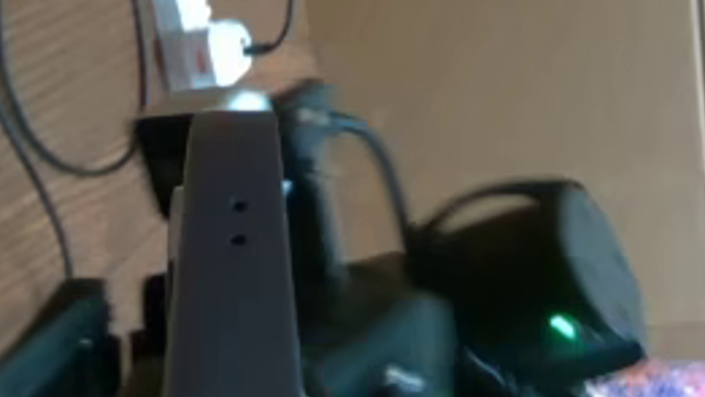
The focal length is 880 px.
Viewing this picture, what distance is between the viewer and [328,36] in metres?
1.057

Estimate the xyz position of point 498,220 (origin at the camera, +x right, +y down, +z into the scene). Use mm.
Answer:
(52, 7, 336)

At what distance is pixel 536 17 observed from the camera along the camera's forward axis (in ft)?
3.252

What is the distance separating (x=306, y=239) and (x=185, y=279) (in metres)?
0.211

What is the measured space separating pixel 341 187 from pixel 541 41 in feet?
0.984

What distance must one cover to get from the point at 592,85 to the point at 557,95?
39mm

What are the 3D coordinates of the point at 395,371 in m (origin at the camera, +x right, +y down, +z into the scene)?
(0.011, 0.047, 0.251)

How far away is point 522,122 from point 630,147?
0.387 ft

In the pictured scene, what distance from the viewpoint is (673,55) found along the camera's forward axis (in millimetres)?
974

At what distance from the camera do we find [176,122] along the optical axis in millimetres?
288

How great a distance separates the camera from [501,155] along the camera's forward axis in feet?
3.477

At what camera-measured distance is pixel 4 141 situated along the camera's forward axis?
484mm

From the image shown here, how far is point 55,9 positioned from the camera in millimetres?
540

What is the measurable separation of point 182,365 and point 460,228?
0.276m

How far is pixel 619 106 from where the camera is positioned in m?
1.007

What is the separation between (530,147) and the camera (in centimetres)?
104.9

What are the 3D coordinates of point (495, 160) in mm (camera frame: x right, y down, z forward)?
(165, -47, 1064)

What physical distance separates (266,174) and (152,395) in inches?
1.30
